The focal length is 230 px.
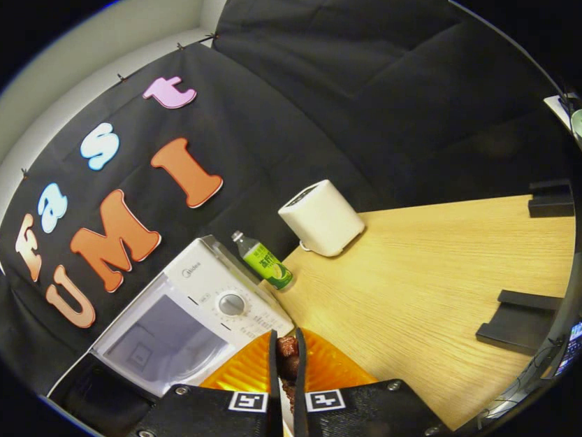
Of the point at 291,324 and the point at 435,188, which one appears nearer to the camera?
the point at 291,324

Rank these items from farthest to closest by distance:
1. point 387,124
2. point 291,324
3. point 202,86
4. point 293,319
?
point 202,86 → point 387,124 → point 293,319 → point 291,324

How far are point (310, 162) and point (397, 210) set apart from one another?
0.49 meters

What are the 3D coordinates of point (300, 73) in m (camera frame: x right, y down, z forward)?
(0.041, -0.662, 0.721)

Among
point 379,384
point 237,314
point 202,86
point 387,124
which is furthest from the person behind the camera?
point 202,86

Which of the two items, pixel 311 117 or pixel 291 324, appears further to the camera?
pixel 311 117

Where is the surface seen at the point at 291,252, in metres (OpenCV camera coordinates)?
(0.003, 0.150, 0.853)

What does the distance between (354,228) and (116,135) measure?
0.99 meters

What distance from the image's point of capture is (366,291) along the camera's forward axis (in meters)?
0.34

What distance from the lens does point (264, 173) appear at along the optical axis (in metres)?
0.83

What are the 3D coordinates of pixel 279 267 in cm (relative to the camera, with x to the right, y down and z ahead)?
(-2.8, 13.9, 54.4)

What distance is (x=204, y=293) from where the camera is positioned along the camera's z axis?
30.4 centimetres

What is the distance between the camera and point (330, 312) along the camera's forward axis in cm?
34.9

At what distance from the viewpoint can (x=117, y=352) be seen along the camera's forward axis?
301 millimetres

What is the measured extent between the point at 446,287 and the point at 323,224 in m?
0.31

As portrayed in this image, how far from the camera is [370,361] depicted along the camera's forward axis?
7.96 inches

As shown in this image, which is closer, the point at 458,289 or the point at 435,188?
the point at 458,289

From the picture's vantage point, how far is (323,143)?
35.17 inches

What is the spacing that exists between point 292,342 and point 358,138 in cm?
85.8

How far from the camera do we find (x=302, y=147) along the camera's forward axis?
872 mm

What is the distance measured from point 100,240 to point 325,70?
3.610 ft

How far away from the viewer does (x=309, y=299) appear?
0.44 m

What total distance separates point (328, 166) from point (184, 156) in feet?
1.90
